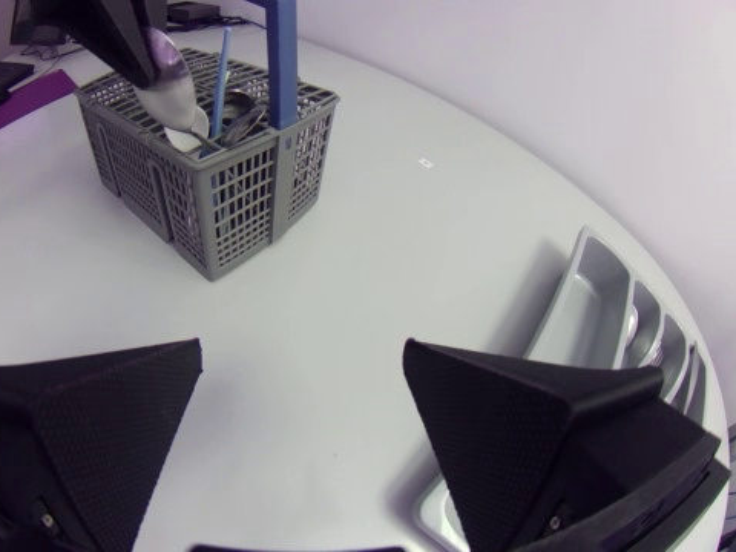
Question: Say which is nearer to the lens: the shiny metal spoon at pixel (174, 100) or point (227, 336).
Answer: The closer one is the shiny metal spoon at pixel (174, 100).

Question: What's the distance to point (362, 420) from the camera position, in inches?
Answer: I'd say 8.9 inches.

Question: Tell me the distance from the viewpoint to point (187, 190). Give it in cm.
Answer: Approximately 19.9 centimetres.

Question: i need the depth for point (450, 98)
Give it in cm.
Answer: Approximately 63.5 centimetres.

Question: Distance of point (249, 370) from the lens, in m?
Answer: It's about 0.228 metres away.

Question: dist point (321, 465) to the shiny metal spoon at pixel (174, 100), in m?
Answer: It's about 0.224 metres.

